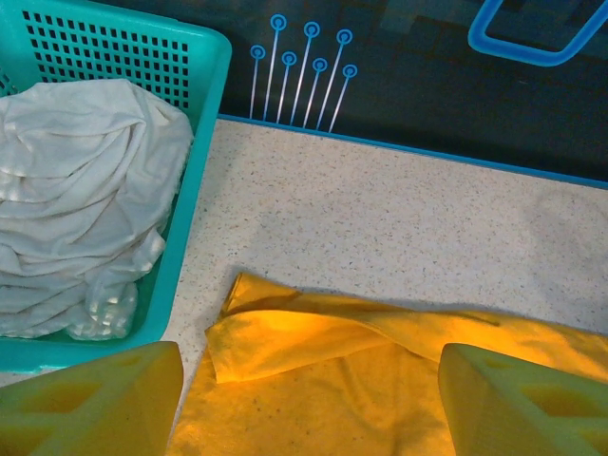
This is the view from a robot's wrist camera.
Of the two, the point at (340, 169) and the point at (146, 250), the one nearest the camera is the point at (146, 250).
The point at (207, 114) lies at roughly 32.8 cm from the camera.
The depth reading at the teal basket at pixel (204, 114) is 32.7 cm.
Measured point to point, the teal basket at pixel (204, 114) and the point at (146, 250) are 13.0 cm apart.
